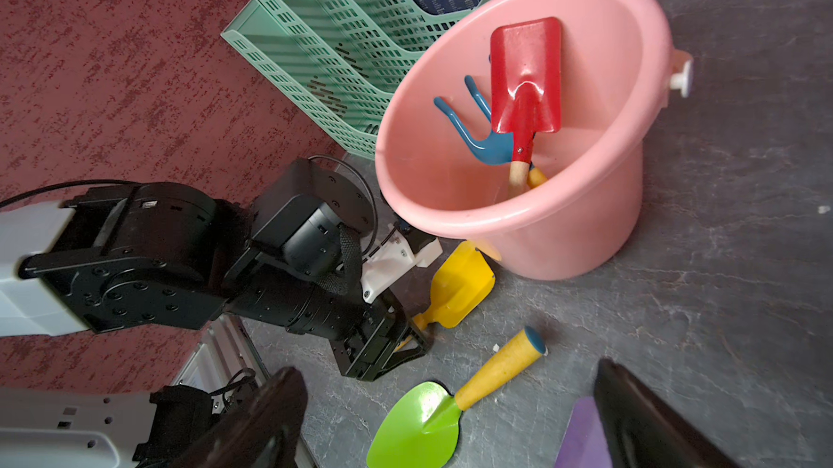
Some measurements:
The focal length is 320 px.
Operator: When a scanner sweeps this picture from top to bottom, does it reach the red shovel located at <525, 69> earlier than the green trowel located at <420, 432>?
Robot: yes
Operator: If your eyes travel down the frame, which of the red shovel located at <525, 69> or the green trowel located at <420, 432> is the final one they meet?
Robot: the green trowel
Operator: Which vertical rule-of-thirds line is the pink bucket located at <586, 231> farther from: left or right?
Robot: left
